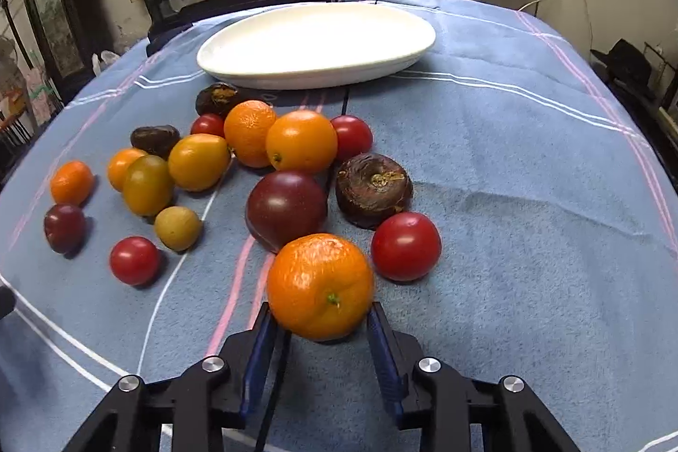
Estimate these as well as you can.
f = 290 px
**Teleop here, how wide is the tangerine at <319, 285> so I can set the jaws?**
1.6 inches

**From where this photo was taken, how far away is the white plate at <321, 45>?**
10.9 inches

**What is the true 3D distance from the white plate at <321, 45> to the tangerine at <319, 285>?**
11.5 inches

